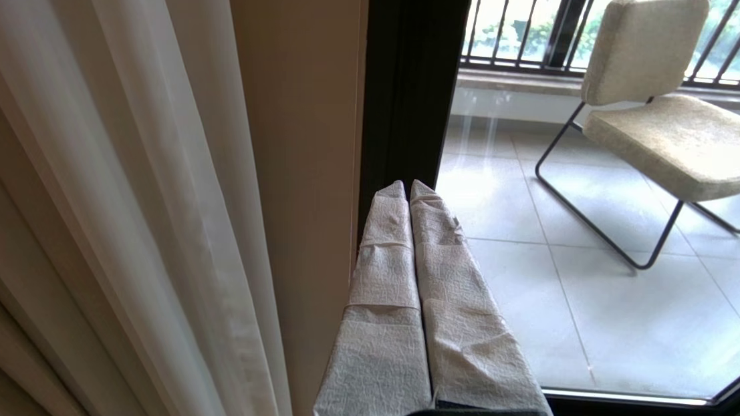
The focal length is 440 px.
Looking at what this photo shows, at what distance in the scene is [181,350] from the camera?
1.611 ft

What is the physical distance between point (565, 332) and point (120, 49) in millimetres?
1498

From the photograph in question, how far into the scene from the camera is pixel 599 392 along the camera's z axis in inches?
45.76

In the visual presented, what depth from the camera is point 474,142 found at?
220.6 centimetres

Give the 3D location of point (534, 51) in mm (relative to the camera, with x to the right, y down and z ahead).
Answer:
(841, -789, 2231)

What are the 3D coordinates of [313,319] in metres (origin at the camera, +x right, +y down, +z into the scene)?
(-0.090, 0.185, 0.709)

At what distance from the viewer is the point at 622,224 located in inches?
72.11

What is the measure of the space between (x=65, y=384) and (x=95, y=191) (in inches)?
14.06

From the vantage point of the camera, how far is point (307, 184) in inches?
21.00

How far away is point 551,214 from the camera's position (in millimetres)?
1852

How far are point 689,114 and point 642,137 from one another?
1.254 feet

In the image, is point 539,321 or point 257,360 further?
point 539,321

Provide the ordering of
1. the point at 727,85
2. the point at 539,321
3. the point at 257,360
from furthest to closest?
the point at 727,85, the point at 539,321, the point at 257,360

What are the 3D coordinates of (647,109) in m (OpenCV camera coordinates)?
(1.165, -0.413, 1.819)

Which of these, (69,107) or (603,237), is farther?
(603,237)

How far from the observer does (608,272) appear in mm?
1639

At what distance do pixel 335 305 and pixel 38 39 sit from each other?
0.514 meters

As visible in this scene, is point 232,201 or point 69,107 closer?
point 69,107

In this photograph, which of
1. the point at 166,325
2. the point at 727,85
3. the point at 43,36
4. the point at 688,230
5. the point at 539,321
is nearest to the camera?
the point at 43,36

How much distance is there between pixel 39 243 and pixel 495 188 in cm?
178.2

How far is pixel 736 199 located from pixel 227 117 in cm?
240.5

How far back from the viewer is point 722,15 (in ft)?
6.625

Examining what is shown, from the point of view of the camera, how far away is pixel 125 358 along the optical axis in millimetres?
553
